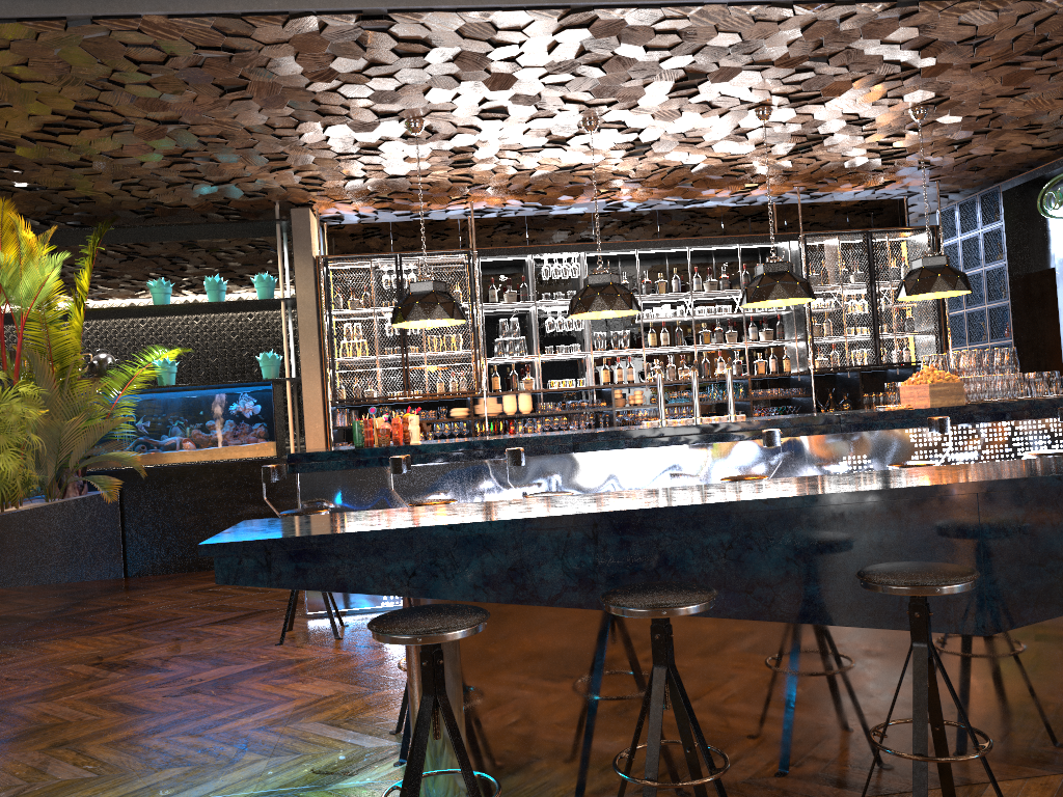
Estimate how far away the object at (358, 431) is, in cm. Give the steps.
Opposite edges: (357, 418), (358, 448)
Physical size: about 21.6 cm
Size in pixels = sqrt((358 - 357)^2 + (448 - 418)^2) = 30 px
Focal length: about 920 px
Distance from the camera = focal length * physical size / size in pixels = 920 * 21.6 / 30 = 662.4 cm
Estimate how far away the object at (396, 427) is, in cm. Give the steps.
Opposite edges: (396, 413), (398, 446)
Physical size: about 24.5 cm
Size in pixels = sqrt((398 - 396)^2 + (446 - 413)^2) = 33 px
Distance from the camera = focal length * physical size / size in pixels = 920 * 24.5 / 33 = 683.0 cm
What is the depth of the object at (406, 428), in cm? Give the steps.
Opposite edges: (408, 408), (409, 444)
Physical size: about 27.0 cm
Size in pixels = sqrt((409 - 408)^2 + (444 - 408)^2) = 36 px
Distance from the camera = focal length * physical size / size in pixels = 920 * 27.0 / 36 = 690.0 cm
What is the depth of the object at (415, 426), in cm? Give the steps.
Opposite edges: (412, 411), (415, 444)
Physical size: about 24.1 cm
Size in pixels = sqrt((415 - 412)^2 + (444 - 411)^2) = 33 px
Distance from the camera = focal length * physical size / size in pixels = 920 * 24.1 / 33 = 671.9 cm
